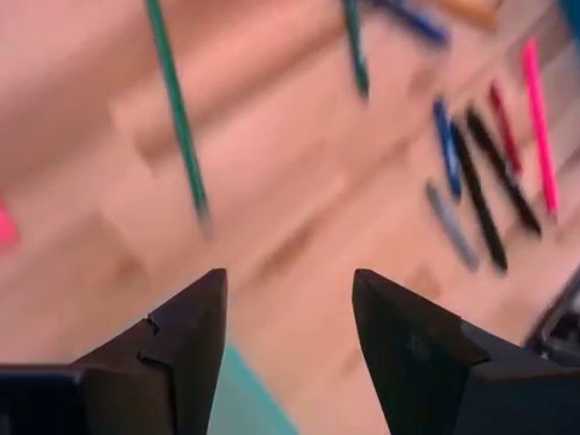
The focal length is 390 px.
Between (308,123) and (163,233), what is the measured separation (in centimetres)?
13.0

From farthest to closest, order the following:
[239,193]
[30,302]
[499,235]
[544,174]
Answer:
[544,174] > [499,235] > [239,193] > [30,302]

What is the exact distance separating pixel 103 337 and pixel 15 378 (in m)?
0.216

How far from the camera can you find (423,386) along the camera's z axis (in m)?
0.073

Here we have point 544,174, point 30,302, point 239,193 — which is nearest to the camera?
point 30,302

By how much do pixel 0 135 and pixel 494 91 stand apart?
0.390 meters

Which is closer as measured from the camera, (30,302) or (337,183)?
(30,302)

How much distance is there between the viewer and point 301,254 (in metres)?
0.281

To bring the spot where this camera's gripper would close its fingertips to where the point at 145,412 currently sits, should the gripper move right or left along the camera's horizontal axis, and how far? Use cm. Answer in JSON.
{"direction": "left", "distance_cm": 2.0}

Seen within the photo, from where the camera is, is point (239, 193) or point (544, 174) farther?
point (544, 174)

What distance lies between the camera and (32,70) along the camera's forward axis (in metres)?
0.210

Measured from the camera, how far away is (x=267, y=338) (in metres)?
0.268

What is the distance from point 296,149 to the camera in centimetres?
28.2

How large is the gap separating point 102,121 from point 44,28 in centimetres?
6.0

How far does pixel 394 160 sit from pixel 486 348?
26.6 cm

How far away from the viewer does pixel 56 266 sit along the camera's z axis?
0.697 feet

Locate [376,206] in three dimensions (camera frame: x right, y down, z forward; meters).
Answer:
(0.066, -0.009, 0.310)

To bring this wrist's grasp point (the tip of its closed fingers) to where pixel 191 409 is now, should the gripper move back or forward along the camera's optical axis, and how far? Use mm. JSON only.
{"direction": "back", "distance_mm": 40}

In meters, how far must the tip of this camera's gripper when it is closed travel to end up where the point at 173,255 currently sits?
0.152

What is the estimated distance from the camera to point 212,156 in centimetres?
25.4

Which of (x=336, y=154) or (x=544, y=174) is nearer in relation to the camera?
(x=336, y=154)

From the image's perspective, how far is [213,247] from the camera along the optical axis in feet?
0.829

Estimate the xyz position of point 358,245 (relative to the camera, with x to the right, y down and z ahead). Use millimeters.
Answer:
(51, 22, 302)

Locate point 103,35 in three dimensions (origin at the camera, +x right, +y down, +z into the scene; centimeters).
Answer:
(-11.2, -11.0, 22.7)

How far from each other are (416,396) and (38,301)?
0.212 meters

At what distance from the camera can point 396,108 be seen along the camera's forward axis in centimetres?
32.2

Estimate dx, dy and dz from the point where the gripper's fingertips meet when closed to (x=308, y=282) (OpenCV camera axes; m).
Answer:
(0.011, 0.026, 0.173)
